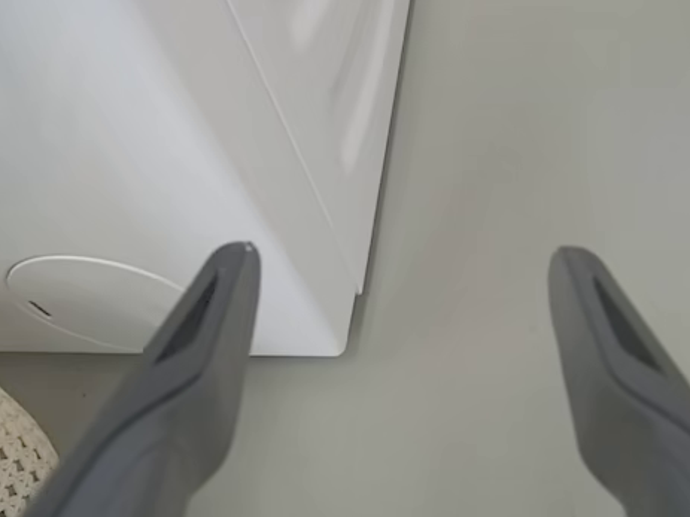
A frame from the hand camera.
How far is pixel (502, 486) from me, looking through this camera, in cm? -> 34.3
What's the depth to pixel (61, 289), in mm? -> 360
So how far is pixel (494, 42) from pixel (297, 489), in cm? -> 31.9
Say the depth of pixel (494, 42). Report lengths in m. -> 0.499
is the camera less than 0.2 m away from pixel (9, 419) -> no
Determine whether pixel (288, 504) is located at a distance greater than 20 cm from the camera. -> yes
